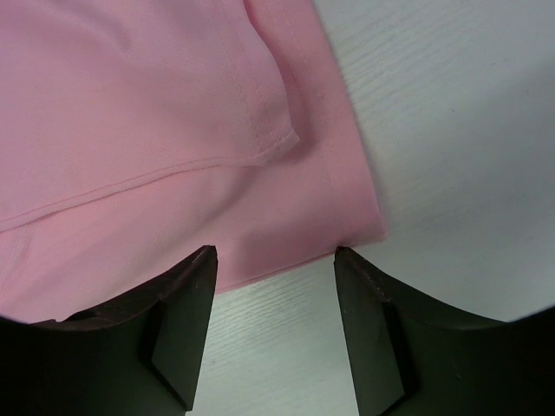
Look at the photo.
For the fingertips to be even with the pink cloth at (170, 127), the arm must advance 4.7 cm.
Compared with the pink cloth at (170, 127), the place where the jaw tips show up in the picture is lower.
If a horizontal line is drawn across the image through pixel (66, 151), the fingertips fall below it.
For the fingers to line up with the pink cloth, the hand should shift 4.8 cm left.
